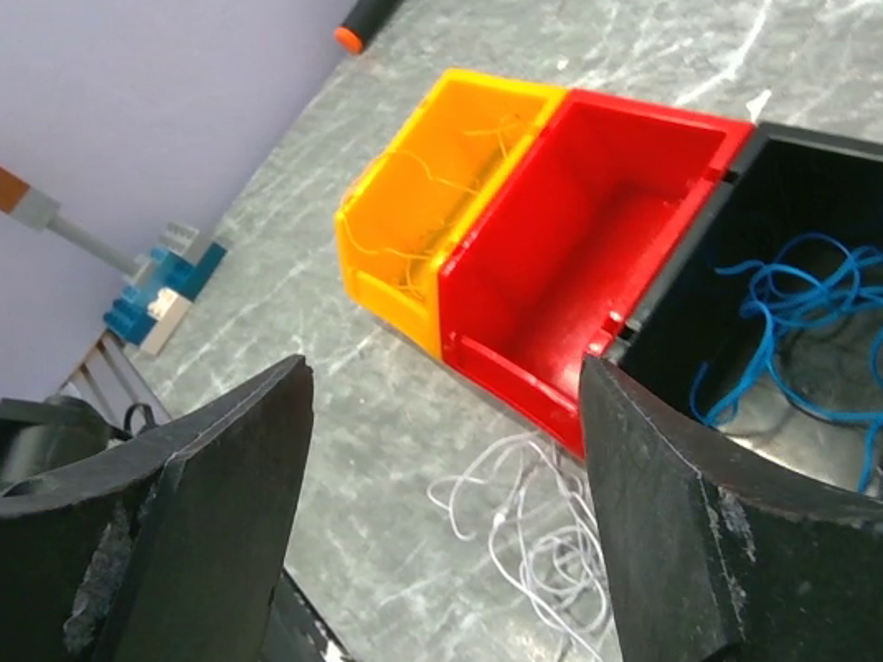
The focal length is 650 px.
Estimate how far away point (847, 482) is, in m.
0.283
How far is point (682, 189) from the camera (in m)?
0.382
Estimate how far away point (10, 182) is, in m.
0.556
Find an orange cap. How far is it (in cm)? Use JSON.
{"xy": [344, 33], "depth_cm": 72.1}
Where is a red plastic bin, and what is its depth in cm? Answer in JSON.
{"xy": [542, 284], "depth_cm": 42.3}
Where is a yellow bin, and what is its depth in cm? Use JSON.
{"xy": [420, 195], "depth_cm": 48.5}
